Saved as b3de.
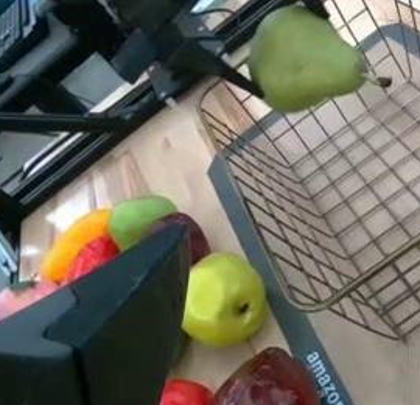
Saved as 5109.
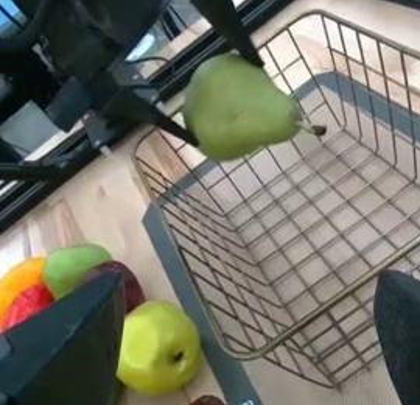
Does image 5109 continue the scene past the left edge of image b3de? no
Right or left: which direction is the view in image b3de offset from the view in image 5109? left
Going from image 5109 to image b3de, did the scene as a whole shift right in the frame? yes
